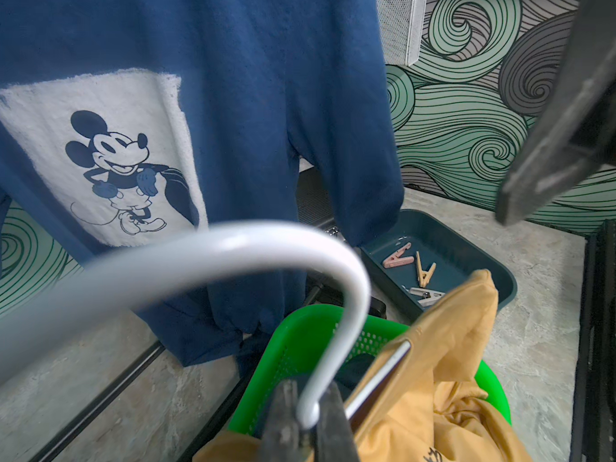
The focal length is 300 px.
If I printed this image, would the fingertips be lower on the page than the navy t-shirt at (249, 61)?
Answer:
yes
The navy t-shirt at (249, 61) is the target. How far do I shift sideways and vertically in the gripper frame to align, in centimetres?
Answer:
4.0 cm left and 8.5 cm up
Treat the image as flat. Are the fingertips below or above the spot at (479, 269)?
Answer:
below
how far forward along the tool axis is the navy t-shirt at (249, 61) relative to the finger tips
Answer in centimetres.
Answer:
19.7 cm
